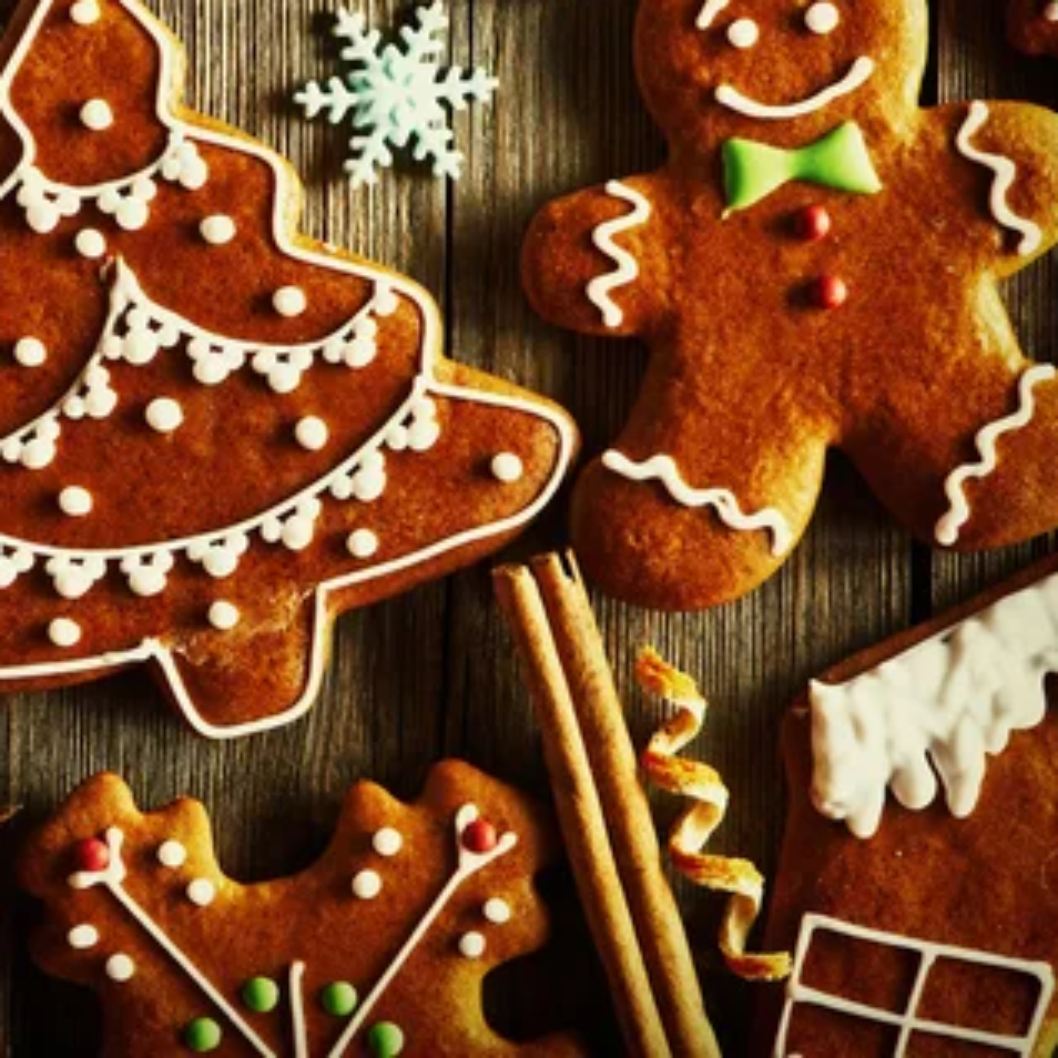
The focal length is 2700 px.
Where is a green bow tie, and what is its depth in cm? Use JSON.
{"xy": [796, 164], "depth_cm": 32.1}
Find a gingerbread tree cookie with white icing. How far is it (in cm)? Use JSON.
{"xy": [161, 404], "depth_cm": 31.8}
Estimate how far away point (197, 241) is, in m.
0.320
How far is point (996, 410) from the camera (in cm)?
32.1
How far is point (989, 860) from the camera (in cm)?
32.3
